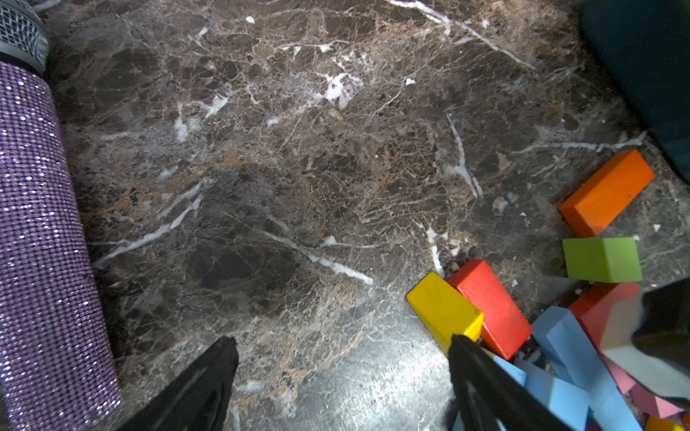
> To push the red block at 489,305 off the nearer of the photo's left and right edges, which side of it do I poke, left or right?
Left
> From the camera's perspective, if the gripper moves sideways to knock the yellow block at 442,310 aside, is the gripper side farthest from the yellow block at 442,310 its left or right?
Left
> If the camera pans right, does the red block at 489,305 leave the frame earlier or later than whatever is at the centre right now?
Later
